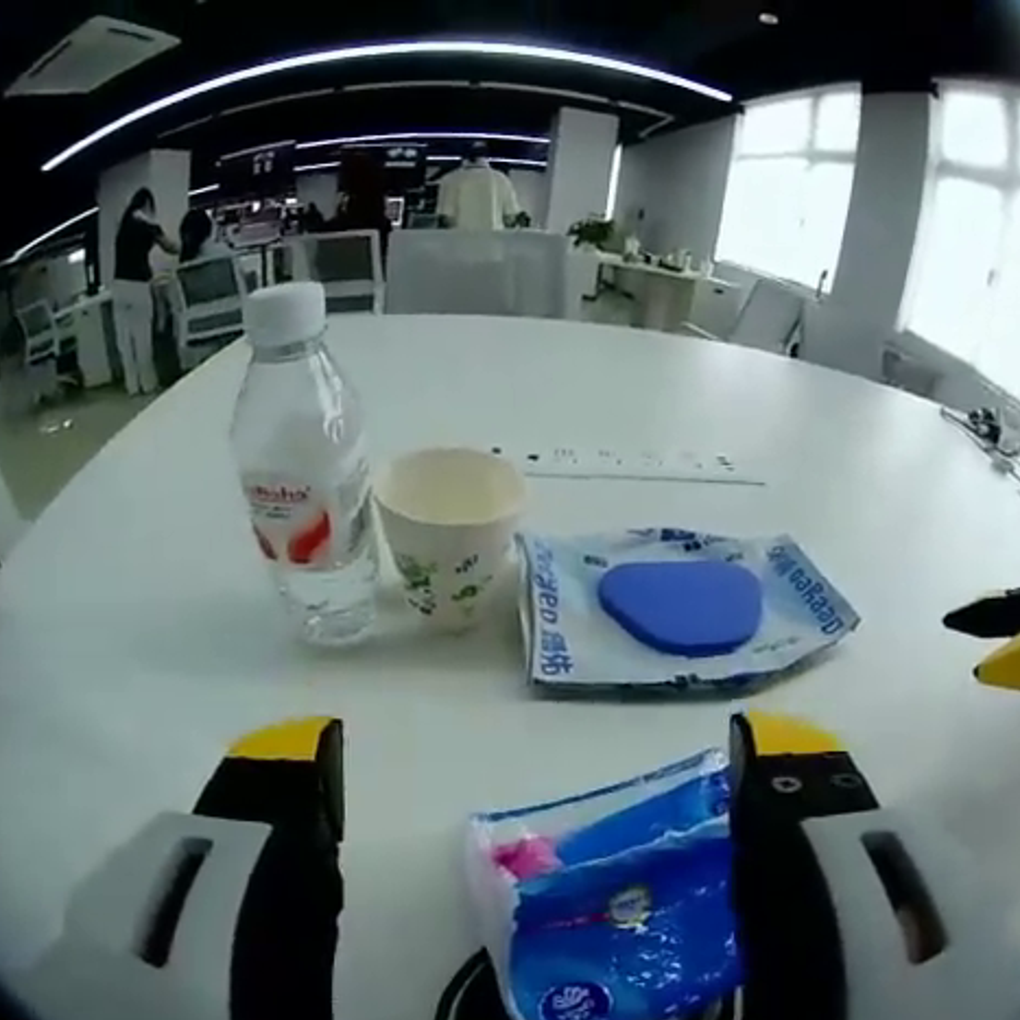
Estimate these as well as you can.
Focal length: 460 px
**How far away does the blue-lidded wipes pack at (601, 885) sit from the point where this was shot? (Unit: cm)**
approx. 10.9 centimeters

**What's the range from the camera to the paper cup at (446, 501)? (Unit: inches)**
approx. 8.8 inches

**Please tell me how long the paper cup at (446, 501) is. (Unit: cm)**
approx. 8.8 centimeters

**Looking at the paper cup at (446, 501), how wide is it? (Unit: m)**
approx. 0.061 meters

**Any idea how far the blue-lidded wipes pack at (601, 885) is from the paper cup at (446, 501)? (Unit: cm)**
approx. 18.0 centimeters

